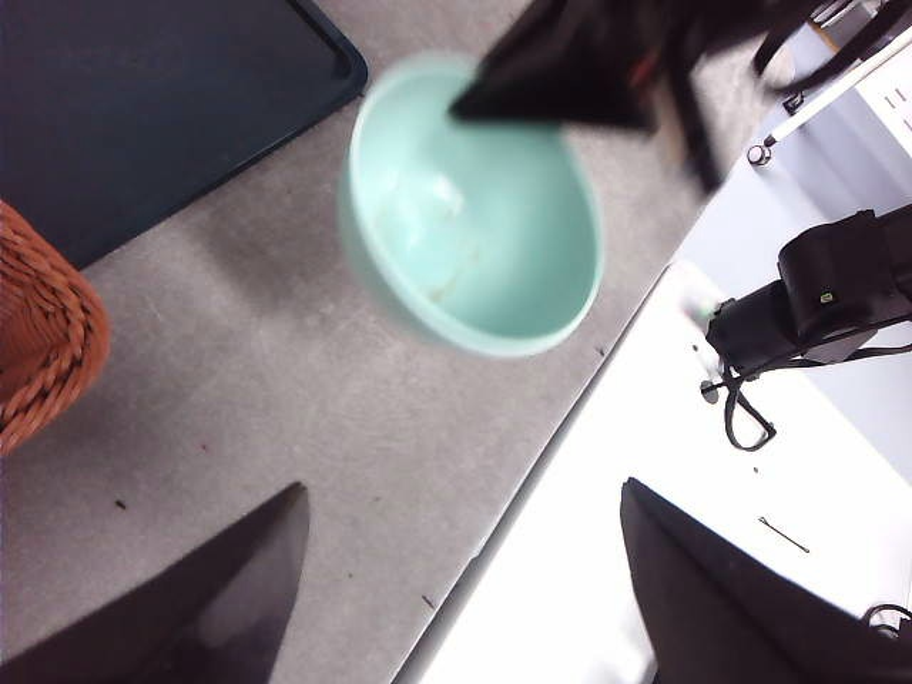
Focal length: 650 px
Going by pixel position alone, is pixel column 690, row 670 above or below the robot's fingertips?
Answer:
below
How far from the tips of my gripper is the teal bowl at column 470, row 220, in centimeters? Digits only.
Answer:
24.0
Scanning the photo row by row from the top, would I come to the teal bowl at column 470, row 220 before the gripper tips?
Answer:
yes
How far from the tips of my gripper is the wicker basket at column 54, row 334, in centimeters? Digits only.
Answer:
21.3
